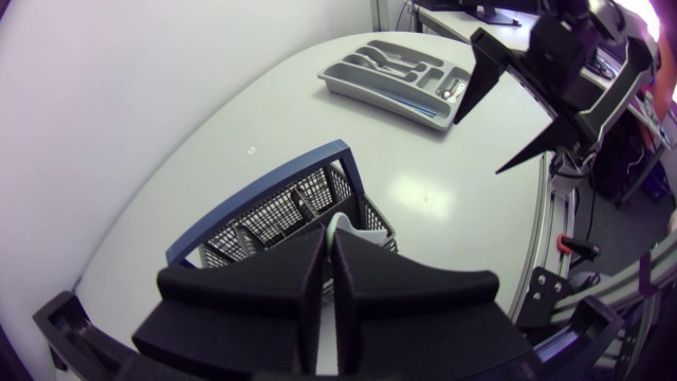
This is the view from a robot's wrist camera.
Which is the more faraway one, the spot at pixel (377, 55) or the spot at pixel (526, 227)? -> spot at pixel (377, 55)
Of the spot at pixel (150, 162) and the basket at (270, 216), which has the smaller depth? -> basket at (270, 216)
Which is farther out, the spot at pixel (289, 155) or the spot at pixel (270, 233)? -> spot at pixel (289, 155)
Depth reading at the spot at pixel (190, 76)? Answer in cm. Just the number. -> 58.7
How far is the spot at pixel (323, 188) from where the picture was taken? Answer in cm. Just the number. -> 36.9
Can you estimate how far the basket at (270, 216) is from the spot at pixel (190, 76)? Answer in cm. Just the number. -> 53.5
